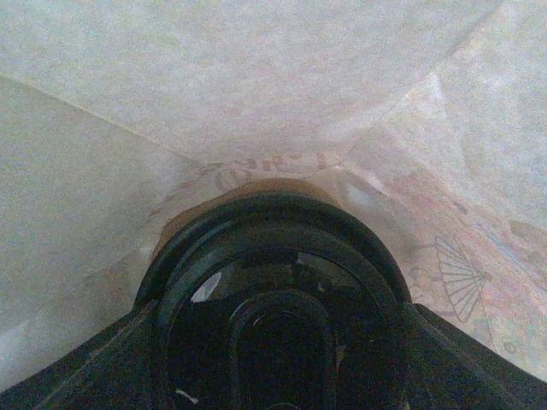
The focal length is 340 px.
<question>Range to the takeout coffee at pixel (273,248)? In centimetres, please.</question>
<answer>It's 9.2 centimeters away.</answer>
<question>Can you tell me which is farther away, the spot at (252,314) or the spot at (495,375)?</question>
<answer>The spot at (252,314) is more distant.</answer>
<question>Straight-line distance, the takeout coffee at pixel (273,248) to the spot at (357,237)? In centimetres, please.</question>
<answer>Best guess: 3.1 centimeters.</answer>
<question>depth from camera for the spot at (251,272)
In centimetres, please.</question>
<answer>The depth is 9.1 centimeters.</answer>
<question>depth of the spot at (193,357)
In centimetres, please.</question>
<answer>I'd estimate 8.9 centimeters.</answer>
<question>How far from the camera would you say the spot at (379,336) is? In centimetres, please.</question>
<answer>9.4 centimeters.</answer>
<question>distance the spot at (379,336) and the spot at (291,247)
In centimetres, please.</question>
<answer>Roughly 3.6 centimeters in a straight line.</answer>
